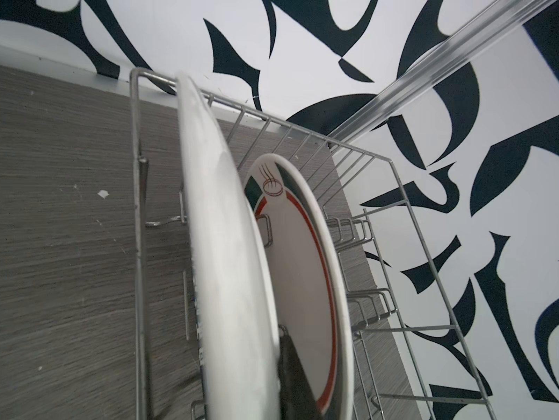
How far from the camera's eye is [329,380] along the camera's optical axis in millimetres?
101

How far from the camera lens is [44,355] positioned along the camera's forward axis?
14.3cm

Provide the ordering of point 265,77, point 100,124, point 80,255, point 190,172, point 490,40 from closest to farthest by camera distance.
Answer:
1. point 190,172
2. point 80,255
3. point 100,124
4. point 265,77
5. point 490,40

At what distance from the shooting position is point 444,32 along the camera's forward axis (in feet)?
1.21

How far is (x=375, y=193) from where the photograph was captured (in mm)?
497

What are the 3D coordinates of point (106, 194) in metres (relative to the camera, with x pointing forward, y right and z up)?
(0.199, -0.153, 0.012)

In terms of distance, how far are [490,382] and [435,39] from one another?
0.50 m

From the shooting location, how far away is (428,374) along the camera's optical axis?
43.2cm

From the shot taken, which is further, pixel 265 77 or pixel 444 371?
pixel 444 371

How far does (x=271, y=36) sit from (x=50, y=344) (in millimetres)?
344

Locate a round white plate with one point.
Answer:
[222,254]

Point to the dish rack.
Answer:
(138,254)

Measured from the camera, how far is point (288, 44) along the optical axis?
30.4 cm

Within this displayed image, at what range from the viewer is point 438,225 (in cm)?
41.8

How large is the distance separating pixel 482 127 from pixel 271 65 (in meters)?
0.33

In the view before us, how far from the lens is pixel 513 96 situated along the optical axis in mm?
353

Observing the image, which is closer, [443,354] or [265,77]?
[265,77]

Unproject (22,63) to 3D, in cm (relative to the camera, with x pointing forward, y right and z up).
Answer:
(19.9, -23.2, 12.4)

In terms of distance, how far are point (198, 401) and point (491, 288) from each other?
428mm
